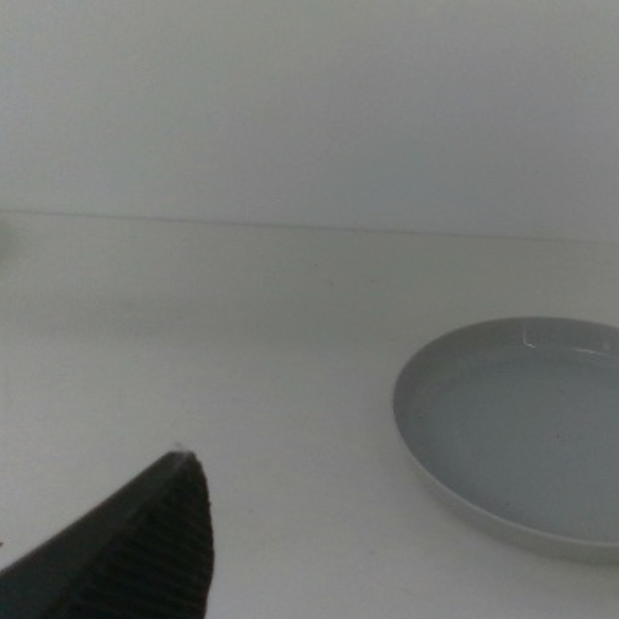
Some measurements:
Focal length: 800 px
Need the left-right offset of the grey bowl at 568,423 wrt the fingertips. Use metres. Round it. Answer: From here, 0.07 metres right.
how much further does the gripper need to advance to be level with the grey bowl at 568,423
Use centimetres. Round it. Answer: Close to 27 centimetres.
